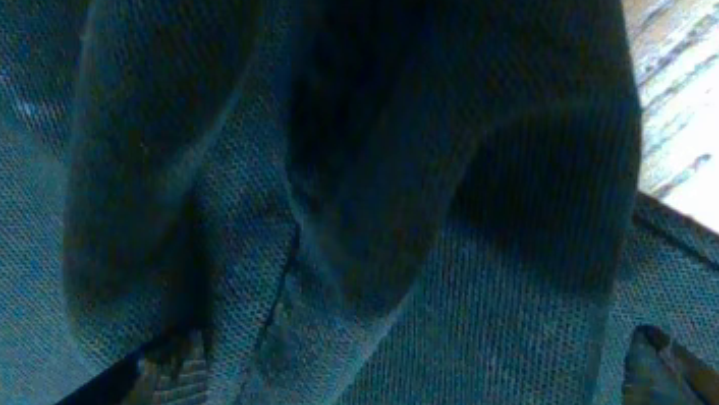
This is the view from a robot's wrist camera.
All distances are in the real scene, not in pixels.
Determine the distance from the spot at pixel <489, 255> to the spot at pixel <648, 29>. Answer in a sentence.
The distance of the spot at pixel <489, 255> from the spot at pixel <648, 29> is about 0.038 metres.
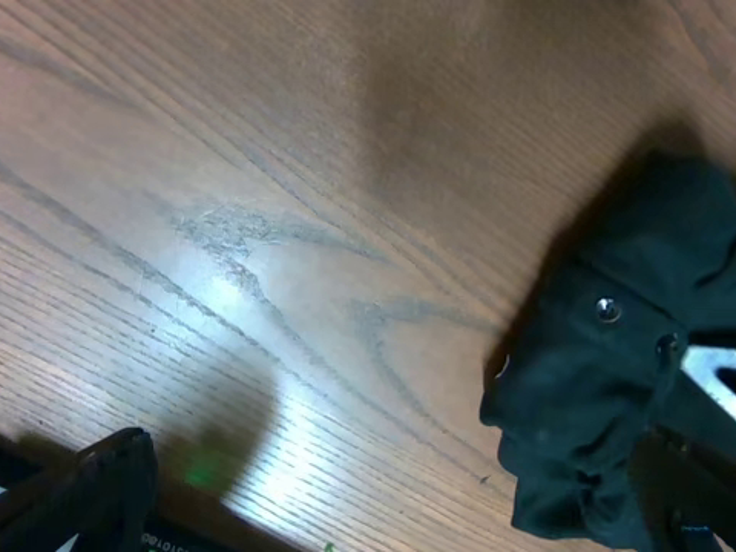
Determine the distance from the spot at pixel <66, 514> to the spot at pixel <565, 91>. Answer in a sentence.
The distance of the spot at pixel <66, 514> from the spot at pixel <565, 91> is about 0.276 metres.
